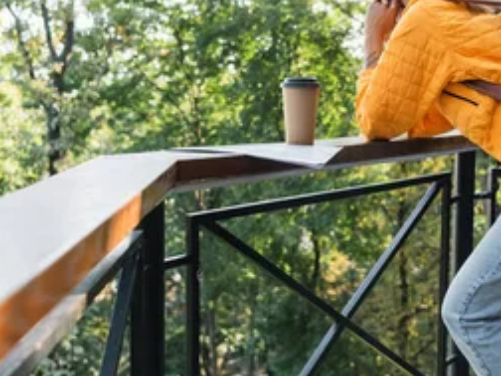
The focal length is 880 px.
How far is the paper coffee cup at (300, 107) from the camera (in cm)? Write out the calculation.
Endpoints: (300, 76), (300, 145)
Physical span ≈ 15.0 cm
Span in pixels = 145 − 76 = 69 px
Depth = focal length × physical span ÷ span in pixels = 880 × 15.0 ÷ 69 = 191.3 cm
